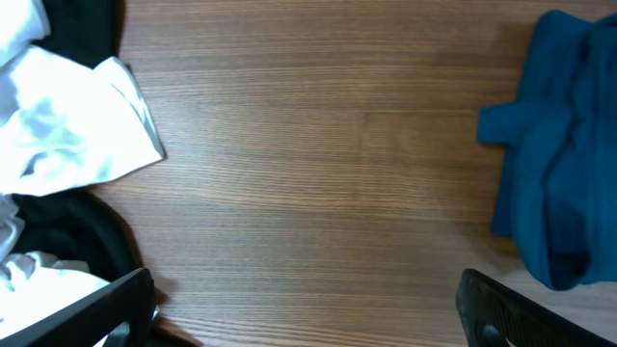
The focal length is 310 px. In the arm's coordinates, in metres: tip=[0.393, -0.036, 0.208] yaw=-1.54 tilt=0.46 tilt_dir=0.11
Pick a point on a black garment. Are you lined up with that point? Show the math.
Black garment: at (75, 229)
Spot straight below the gripper: (316, 209)
Error right in the picture ~ -0.233 m
Error up in the picture ~ -0.022 m
Picture right, in the arm's axes = (cos(yaw), sin(yaw)) = (cos(-1.54), sin(-1.54)) = (0.031, -1.000)
Picture up, in the arm's axes = (-sin(yaw), cos(yaw)) = (1.000, 0.031)
Move = error right * picture right + error up * picture up = -0.233 * (0.031, -1.000) + (-0.022) * (1.000, 0.031) = (-0.029, 0.232) m
New position = tip + move = (0.393, -0.036) + (-0.029, 0.232) = (0.364, 0.196) m
Length of the move = sqrt((-0.029)**2 + 0.232**2) = 0.234 m
Lined up (within 0.02 m)? 0.234 >= 0.02, so no
